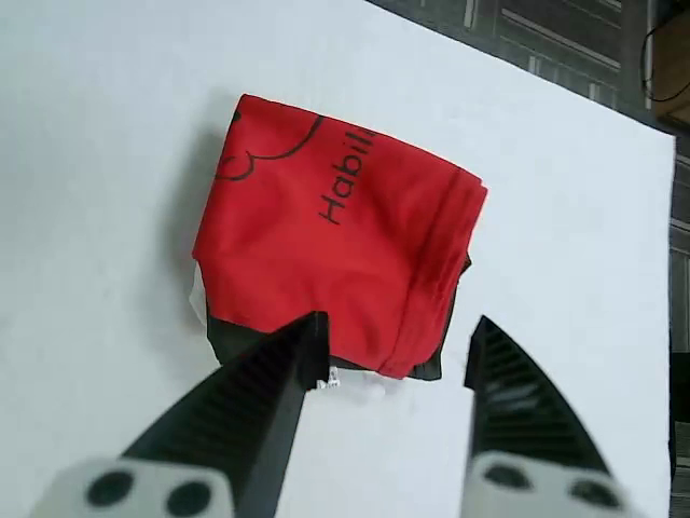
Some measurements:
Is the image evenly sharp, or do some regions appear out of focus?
Some regions appear out of focus, most notably the nearest parts at the bottom edge.

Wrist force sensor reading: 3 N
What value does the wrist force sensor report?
The wrist force sensor reports 3 N.

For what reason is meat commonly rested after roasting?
Meat is commonly rested after roasting so that it retains more of its juices when it is carved.

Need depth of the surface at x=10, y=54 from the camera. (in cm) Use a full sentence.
The scene depth at the surface at x=10, y=54 is 30.4 centimeters.

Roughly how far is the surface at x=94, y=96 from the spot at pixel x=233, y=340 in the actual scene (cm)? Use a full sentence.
Measured point to point, the surface at x=94, y=96 and the spot at pixel x=233, y=340 are 18.6 centimeters apart.

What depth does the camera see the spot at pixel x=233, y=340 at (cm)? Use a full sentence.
The spot at pixel x=233, y=340 lies at roughly 27.7 centimeters from the camera.

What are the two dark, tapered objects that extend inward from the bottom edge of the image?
The gripper's fingers

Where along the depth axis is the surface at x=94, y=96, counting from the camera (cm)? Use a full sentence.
The surface at x=94, y=96 has a depth from the camera of 31.7 centimeters.

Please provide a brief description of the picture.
A gripper with two dark fingers is positioned above a white table on which folded red fabric with black printing rests on top of something dark.

